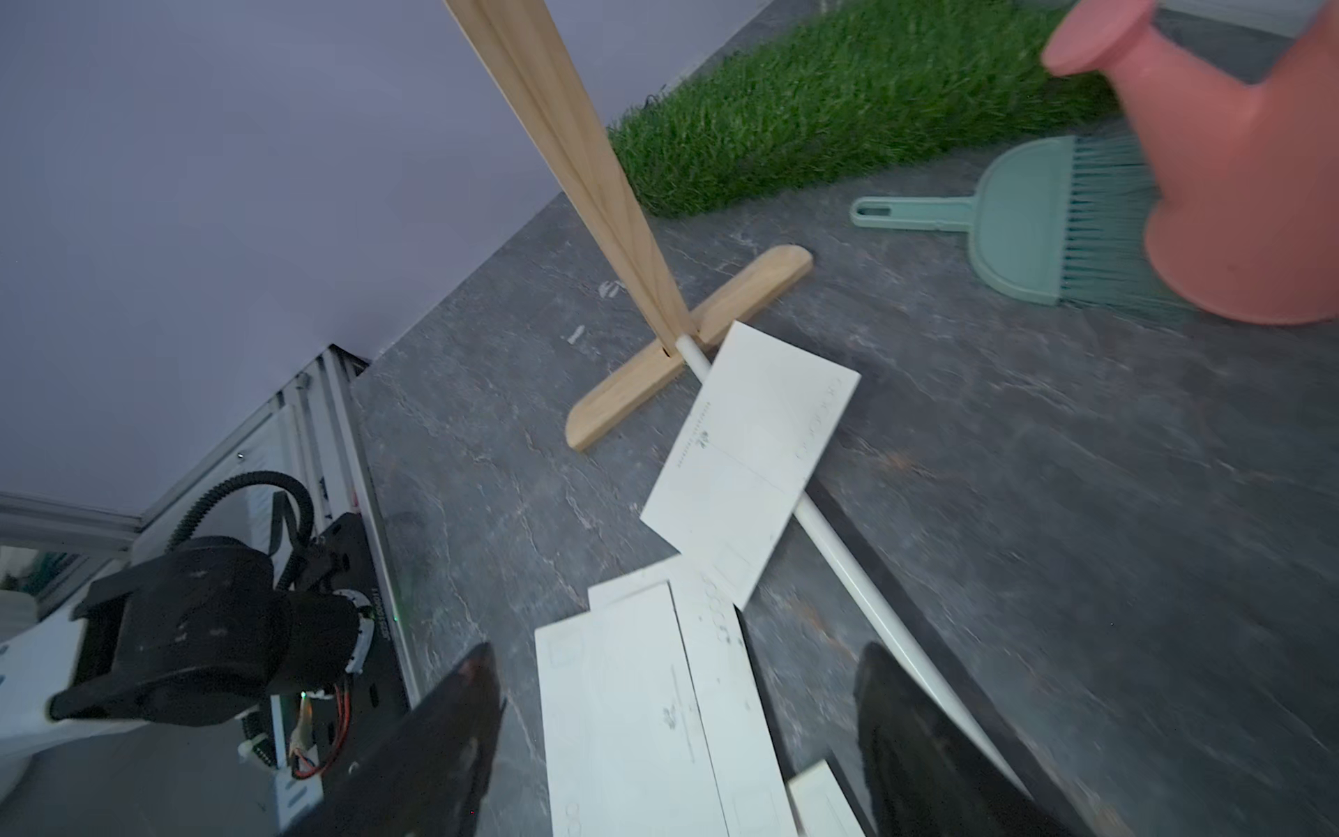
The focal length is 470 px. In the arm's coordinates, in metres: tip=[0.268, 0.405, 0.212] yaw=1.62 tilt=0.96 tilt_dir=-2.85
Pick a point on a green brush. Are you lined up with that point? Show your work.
Green brush: pixel (1050, 225)
Where the gripper would land if lowered straight down: (790, 664)
Gap right in the image ≈ 0.184 m
Gap up in the image ≈ 0.227 m
Image right, in the arm's axes = (cos(yaw), sin(yaw)) = (cos(1.62), sin(1.62)) = (-0.049, 0.999)
Image up, in the arm's axes = (-sin(yaw), cos(yaw)) = (-0.999, -0.049)
Move = gap right × image right + gap up × image up = 0.184 × (-0.049, 0.999) + 0.227 × (-0.999, -0.049) = (-0.236, 0.173) m
New position = tip + move = (0.268, 0.405) + (-0.236, 0.173) = (0.032, 0.578) m
Length of the move = √((-0.236)² + 0.173²) = 0.293 m
Lined up (within 0.02 m)? 0.293 ≥ 0.02, so no
